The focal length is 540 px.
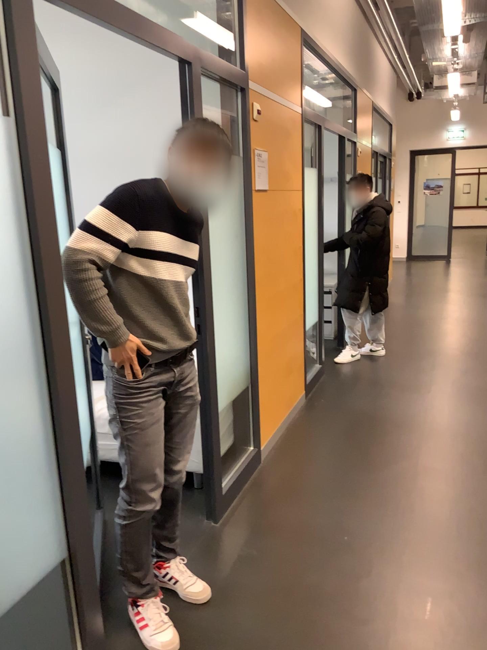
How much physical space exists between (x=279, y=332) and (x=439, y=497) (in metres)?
1.33

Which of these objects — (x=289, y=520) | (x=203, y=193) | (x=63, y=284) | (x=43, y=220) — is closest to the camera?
(x=43, y=220)

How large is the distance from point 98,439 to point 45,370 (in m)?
1.25

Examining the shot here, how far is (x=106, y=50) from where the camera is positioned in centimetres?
348

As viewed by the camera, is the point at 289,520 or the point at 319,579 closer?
the point at 319,579

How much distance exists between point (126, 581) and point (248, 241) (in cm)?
172

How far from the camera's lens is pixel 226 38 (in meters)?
3.18

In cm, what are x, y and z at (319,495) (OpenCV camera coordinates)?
(40, 92, 281)

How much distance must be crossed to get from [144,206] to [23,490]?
2.98 feet

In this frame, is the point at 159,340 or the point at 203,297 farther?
the point at 203,297

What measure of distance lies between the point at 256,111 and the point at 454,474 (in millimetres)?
2294

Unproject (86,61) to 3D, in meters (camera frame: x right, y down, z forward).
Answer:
(-1.02, -1.68, 3.53)

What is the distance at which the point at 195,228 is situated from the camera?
6.10 ft

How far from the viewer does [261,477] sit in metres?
3.04

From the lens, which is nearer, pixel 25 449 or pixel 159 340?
pixel 25 449

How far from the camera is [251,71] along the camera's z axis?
2.84 metres

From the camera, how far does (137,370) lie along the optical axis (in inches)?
70.1

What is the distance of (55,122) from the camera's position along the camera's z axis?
1425 millimetres

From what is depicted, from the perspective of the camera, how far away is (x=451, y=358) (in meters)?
4.95

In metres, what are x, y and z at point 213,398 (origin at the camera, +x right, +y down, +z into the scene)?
(-0.14, 0.37, 2.50)

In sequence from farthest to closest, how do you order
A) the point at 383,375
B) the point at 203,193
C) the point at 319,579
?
1. the point at 383,375
2. the point at 319,579
3. the point at 203,193

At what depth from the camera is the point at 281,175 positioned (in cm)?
340

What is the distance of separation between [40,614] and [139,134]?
278 cm
